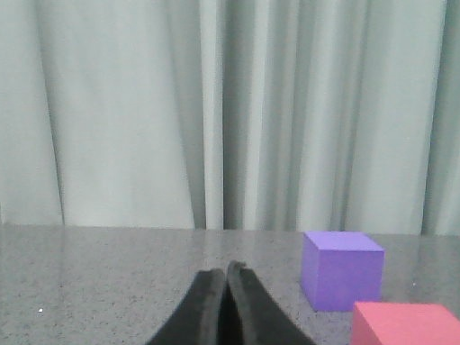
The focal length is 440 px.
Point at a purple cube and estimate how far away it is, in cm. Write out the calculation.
Pixel: (342, 269)
Opposite edges: (302, 270), (382, 272)
Apparent size = √((382 − 302)² + (272 − 270)²) = 80 px
Actual size ≈ 8.0 cm
Distance = focal length × actual size / apparent size = 440 × 8.0 / 80 = 44.0 cm
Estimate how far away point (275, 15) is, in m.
0.636
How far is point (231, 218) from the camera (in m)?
0.717
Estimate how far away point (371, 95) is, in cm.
67.4
